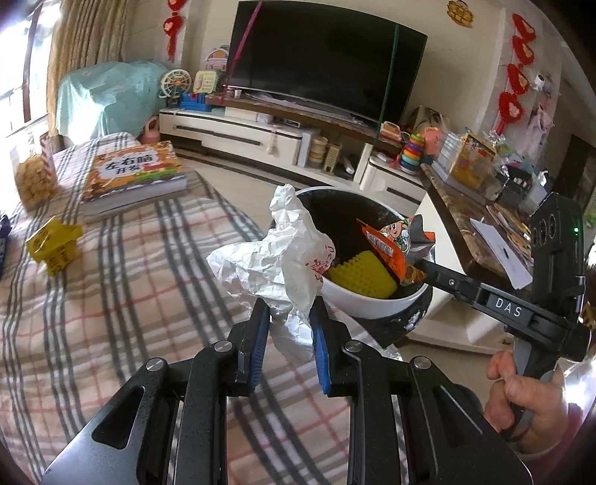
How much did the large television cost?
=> I can't tell the television's price from the photo.
What distance is the worktop near x=112, y=284 from the camera at?
=> 16.8 centimeters
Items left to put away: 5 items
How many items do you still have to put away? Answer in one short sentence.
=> I have 5 items left to put away.
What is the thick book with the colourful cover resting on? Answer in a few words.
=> On the checked cloth
Estimate the distance from the camera to pixel x=351, y=61.
=> 96.3 centimeters
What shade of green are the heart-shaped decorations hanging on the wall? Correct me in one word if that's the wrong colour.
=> Red
